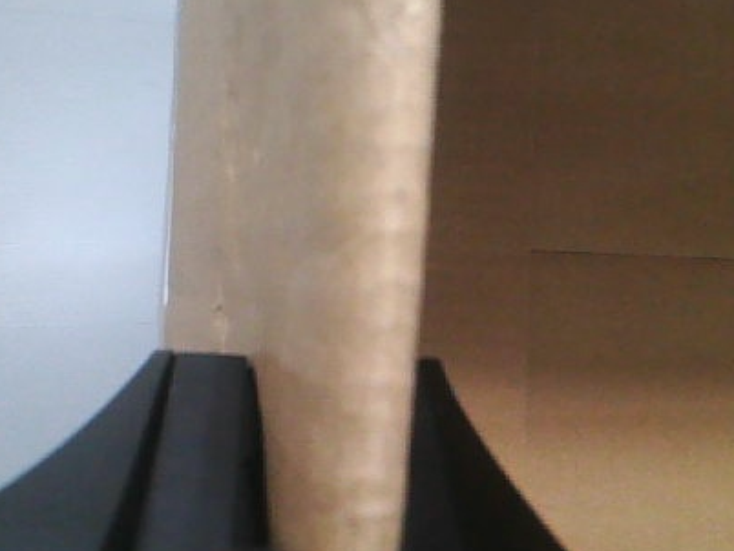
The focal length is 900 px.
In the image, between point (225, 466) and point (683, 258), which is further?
point (683, 258)

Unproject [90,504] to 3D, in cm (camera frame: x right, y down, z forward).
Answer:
(-2.3, 1.9, 7.6)

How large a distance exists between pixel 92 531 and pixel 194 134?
13.0cm

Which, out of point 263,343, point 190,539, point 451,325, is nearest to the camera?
point 190,539

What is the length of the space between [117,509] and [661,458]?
0.327m

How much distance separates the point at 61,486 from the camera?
0.260 feet

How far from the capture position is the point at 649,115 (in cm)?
37.2

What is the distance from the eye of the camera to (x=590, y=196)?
36.6 cm

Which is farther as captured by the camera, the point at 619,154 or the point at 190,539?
the point at 619,154

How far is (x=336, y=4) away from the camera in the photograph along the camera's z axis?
8.4 cm

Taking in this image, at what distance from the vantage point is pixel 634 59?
1.210 feet

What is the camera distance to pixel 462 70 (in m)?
0.355

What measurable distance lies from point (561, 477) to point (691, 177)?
132 millimetres

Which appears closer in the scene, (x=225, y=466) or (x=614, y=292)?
(x=225, y=466)

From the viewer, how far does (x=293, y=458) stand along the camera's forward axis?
0.291 feet

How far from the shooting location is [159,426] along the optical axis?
96 mm

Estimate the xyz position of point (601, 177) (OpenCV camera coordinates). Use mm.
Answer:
(92, -39, 367)

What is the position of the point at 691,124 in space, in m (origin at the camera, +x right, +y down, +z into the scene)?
(0.131, -0.062, 0.379)

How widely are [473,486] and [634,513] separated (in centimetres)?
29.7

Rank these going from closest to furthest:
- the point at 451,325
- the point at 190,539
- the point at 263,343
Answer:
the point at 190,539 < the point at 263,343 < the point at 451,325

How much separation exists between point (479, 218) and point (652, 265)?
7.8 cm

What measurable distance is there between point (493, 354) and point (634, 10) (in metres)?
0.148

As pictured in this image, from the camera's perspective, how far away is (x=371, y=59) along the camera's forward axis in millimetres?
77
